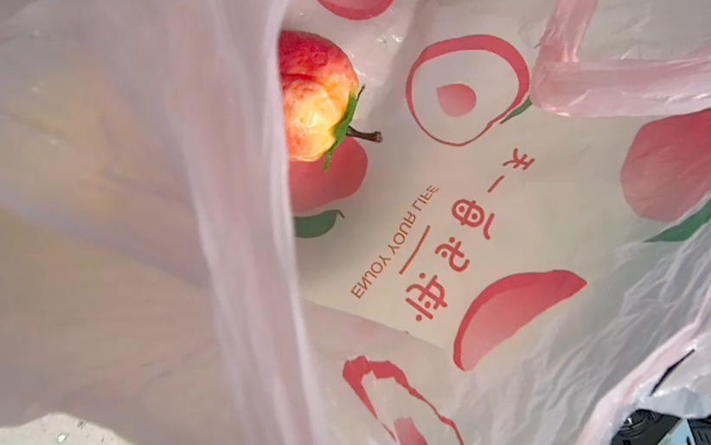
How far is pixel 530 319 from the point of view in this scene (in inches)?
8.80

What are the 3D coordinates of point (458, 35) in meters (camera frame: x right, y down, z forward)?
(0.055, -0.094, 0.303)

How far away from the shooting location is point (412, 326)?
247mm

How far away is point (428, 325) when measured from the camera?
245 mm

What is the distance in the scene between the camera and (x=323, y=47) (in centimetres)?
26.7

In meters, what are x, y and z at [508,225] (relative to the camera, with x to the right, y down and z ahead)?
(0.063, 0.000, 0.247)

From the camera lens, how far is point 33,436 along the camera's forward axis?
25.6 cm

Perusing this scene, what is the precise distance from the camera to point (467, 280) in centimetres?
24.7

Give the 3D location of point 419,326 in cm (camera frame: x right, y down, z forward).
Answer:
(2.6, 3.9, 24.6)

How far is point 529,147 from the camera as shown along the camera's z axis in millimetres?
257

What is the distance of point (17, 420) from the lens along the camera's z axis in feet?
0.770

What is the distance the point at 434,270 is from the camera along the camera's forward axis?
0.843ft
